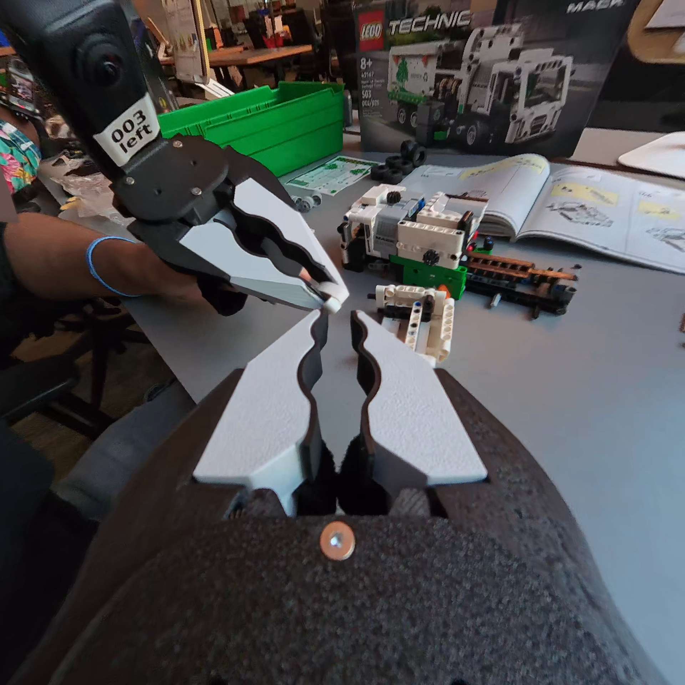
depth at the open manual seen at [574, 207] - 317 millimetres
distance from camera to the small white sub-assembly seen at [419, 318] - 225 millimetres
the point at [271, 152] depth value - 494 millimetres
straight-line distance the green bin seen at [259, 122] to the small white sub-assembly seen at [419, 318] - 441 millimetres
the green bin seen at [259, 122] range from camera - 451 millimetres
